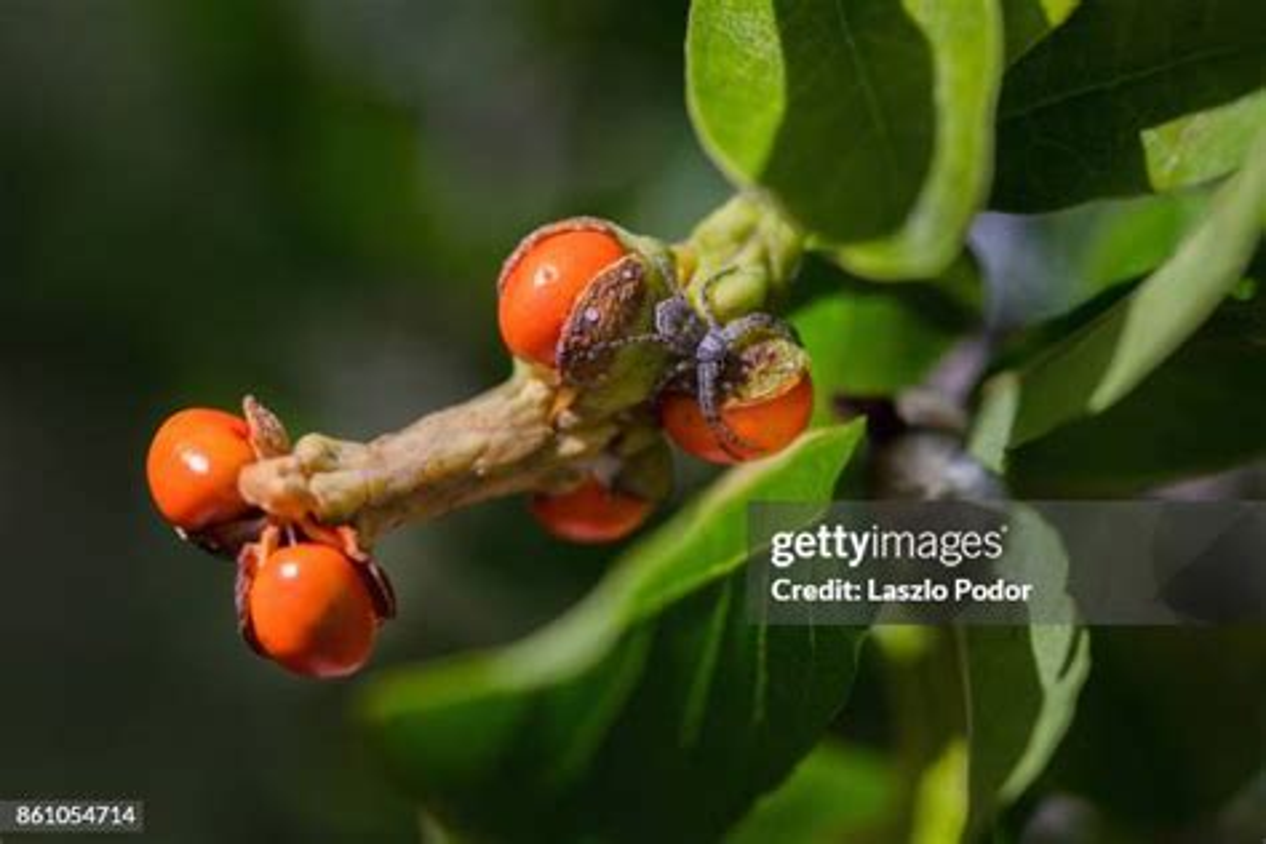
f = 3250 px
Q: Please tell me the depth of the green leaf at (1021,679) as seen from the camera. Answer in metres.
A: 0.263 metres
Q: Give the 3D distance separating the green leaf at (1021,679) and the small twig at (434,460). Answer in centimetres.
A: 5.1 centimetres
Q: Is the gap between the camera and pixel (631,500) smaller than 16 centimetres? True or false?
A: false
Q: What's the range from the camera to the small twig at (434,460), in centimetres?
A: 25.9 centimetres
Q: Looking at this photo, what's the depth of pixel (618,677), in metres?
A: 0.281 metres
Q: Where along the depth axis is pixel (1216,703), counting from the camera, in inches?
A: 12.7 inches
